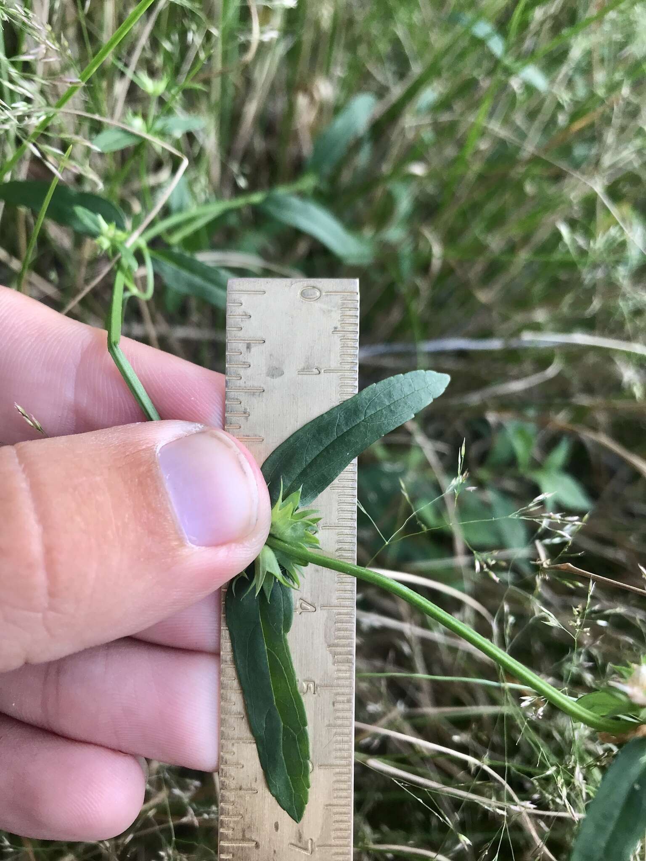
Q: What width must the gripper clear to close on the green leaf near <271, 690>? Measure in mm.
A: 7 millimeters
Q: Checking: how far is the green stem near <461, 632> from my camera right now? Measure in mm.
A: 98 millimeters
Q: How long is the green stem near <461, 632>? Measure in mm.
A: 47 millimeters
